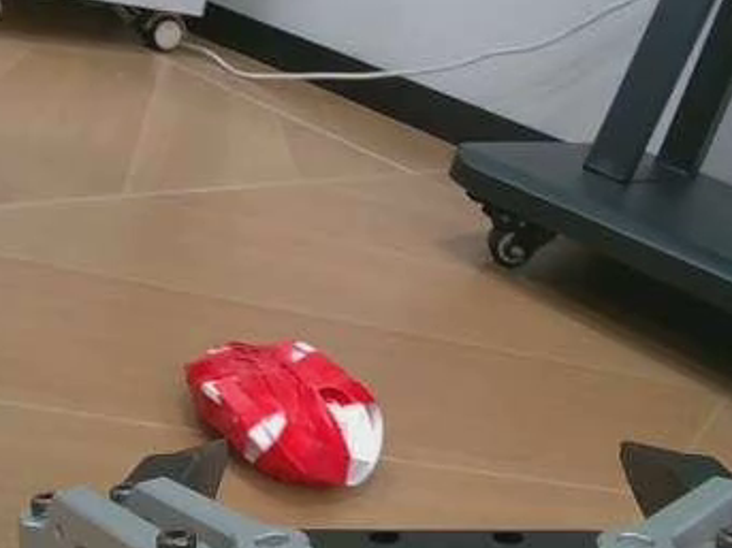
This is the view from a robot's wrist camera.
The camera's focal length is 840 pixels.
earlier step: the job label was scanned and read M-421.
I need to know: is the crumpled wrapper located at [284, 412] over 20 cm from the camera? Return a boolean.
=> True
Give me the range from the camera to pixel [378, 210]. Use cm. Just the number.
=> 74.2
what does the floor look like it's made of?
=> it looks like wood or wood-effect planks.
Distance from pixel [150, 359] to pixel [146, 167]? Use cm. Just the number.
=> 30.0
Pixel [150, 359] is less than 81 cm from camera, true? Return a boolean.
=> True
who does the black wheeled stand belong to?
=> can't tell from the photo
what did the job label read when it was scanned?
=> the job label read M-421.
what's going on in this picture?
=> a crumpled red and white object lies on a wood-look floor in front of a gripper, with a dark wheeled base and a white cable along the wall behind it.
